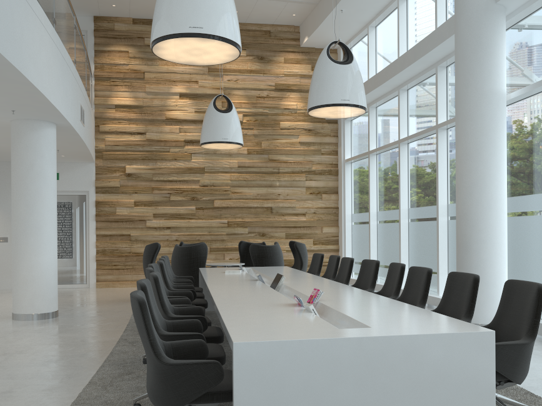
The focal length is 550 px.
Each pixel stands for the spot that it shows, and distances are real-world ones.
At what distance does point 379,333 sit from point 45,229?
7.02 metres

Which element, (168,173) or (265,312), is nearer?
(265,312)

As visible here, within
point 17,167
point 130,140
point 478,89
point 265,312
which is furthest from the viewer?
point 130,140

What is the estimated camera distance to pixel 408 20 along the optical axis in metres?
11.3

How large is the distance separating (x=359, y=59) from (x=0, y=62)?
9.67 m

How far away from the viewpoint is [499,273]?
7118 millimetres

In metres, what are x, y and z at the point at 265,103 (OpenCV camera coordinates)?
(-0.14, -2.54, 14.43)

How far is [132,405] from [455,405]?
7.91ft

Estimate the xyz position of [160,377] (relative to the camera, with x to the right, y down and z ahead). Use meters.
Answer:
(-0.59, 0.94, 2.96)

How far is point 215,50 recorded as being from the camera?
548 centimetres

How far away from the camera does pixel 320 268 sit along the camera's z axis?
8.96 meters

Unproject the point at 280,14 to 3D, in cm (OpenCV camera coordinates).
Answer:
(24, -463, 1390)

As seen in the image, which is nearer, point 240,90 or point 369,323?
point 369,323

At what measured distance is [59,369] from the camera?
17.7 ft

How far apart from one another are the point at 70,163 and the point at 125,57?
9.66 feet

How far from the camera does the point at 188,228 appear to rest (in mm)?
14051

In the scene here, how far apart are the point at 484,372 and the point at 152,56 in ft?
41.7

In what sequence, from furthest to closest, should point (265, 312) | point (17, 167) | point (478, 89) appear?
point (17, 167) → point (478, 89) → point (265, 312)

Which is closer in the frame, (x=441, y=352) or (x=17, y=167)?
(x=441, y=352)

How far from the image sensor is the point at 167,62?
1423 cm

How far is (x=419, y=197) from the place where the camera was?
10.7 m

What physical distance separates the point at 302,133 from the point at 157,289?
1033 centimetres

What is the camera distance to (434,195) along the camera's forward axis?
33.2 feet
